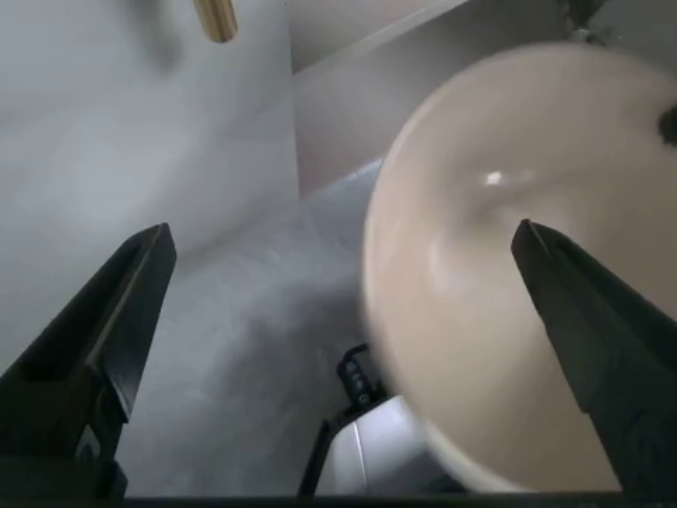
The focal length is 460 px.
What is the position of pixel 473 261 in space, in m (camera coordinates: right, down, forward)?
(0.054, 0.003, 0.187)

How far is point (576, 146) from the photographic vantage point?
17.9 cm

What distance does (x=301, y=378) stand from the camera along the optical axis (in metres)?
0.673

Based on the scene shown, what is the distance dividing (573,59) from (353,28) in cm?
16.4

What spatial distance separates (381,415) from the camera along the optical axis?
45.4 centimetres

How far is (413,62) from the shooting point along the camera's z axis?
56.1cm

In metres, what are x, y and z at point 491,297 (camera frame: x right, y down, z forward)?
(0.061, 0.017, 0.188)

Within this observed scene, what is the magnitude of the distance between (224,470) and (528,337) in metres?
0.597

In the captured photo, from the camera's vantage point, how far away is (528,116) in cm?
16.9

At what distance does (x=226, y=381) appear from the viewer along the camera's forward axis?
2.180 feet

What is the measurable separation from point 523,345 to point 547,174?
6.9cm

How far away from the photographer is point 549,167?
0.185 metres

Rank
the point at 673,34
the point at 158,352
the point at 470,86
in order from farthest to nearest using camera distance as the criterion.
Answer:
the point at 158,352, the point at 673,34, the point at 470,86

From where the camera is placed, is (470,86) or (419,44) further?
(419,44)

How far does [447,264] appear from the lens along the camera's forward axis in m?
0.186

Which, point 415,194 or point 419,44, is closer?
point 415,194

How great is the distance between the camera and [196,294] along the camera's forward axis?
67.4 cm

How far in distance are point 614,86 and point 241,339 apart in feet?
1.945

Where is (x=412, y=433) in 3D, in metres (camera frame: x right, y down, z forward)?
(0.074, 0.182, 0.466)

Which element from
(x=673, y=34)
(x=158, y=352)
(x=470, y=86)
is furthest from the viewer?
(x=158, y=352)

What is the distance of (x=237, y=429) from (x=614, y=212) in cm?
60.4

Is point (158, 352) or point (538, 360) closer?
point (538, 360)
